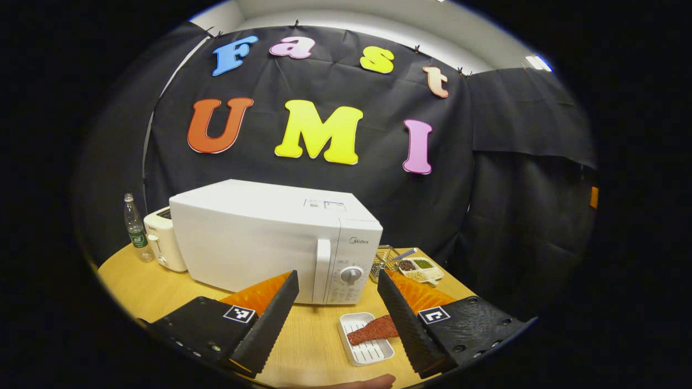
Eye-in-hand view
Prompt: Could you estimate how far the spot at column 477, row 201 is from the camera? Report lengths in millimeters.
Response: roughly 787 mm

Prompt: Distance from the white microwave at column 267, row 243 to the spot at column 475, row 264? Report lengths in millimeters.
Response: roughly 1016 mm

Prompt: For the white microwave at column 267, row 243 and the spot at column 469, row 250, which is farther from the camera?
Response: the spot at column 469, row 250

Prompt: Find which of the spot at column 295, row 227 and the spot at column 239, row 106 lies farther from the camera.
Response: the spot at column 239, row 106

